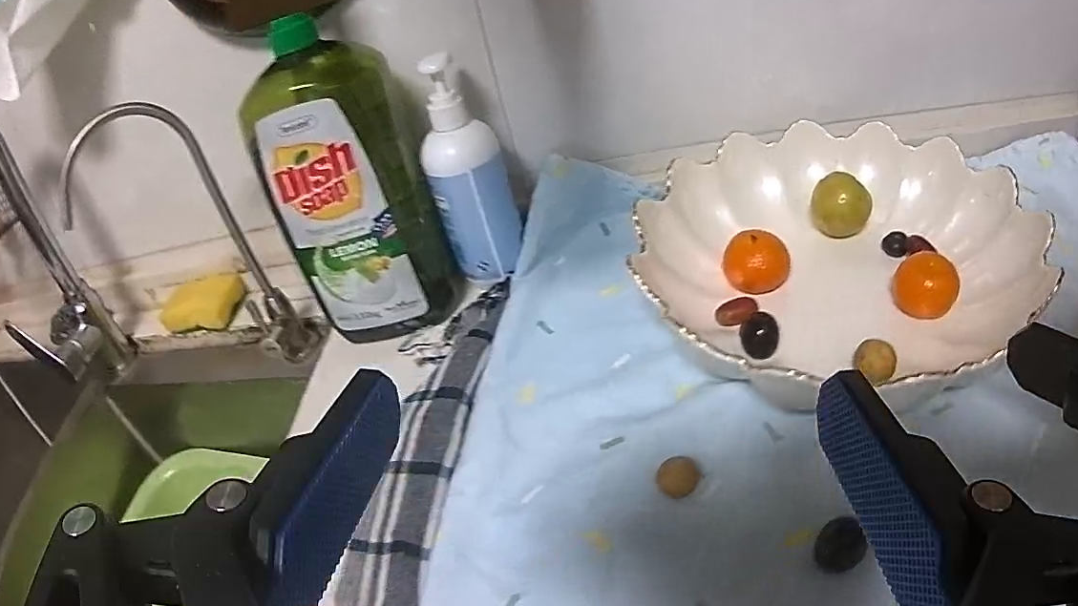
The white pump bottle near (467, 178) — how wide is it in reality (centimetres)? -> The white pump bottle near (467, 178) is roughly 5.8 centimetres across.
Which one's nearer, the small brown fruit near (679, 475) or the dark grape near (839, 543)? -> Checking the small brown fruit near (679, 475) against the dark grape near (839, 543), the one with less depth is the dark grape.
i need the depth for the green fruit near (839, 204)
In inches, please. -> Along the camera's viewing axis, the green fruit near (839, 204) is 16.2 inches out.
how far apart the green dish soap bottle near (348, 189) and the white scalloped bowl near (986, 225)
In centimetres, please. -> The 3D distance between the green dish soap bottle near (348, 189) and the white scalloped bowl near (986, 225) comes to 44.5 centimetres.
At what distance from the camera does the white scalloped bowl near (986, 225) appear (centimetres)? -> The white scalloped bowl near (986, 225) has a depth from the camera of 36.0 centimetres.
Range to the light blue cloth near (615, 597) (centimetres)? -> The depth of the light blue cloth near (615, 597) is 23.6 centimetres.
